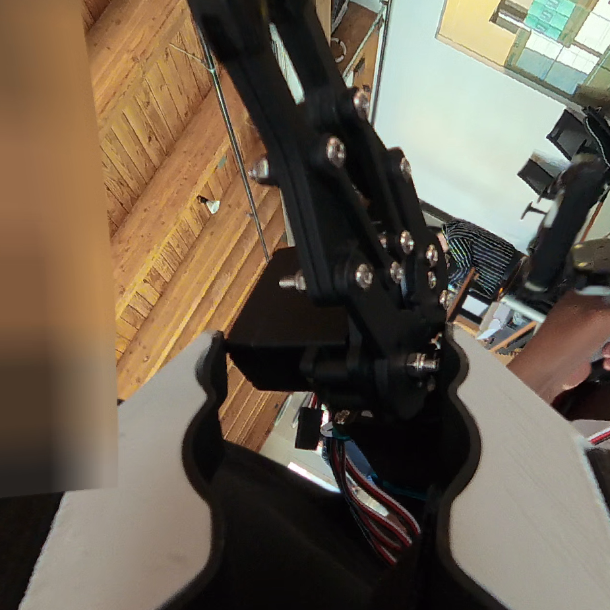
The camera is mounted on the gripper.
Say the depth of the point at (490, 593). (Unit: centimeters)
Answer:
6.1 cm
Check: the point at (235, 454) nearer than 86 cm to camera?
Answer:
yes
What depth does the camera see the point at (2, 570) at? (Unit: centimeters)
Answer:
6.8 cm
For this image, determine the depth of the point at (442, 592). (Unit: centimeters)
Answer:
6.5 cm
I'm wondering how far the point at (21, 553) is from the point at (235, 454). (Unit: centimeters)
Answer:
32.7 cm
Looking at this photo, what's the depth of the point at (21, 553)? (Unit: centimeters)
Answer:
7.1 cm
